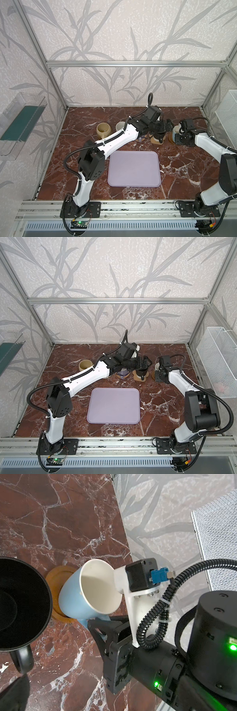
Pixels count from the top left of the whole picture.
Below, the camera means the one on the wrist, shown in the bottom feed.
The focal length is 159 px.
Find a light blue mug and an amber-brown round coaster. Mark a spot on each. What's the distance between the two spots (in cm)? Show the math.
Light blue mug: pixel (73, 596), depth ≈ 24.1 cm
Amber-brown round coaster: pixel (56, 577), depth ≈ 30.9 cm
Difference in the image plane ≈ 5.7 cm
Depth difference = 30.9 - 24.1 = 6.8 cm
Distance = √(difference in the image plane² + depth difference²) = √(5.7² + 6.8²) = 8.9 cm
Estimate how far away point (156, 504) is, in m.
0.495
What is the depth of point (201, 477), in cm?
40.4
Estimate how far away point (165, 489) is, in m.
0.468
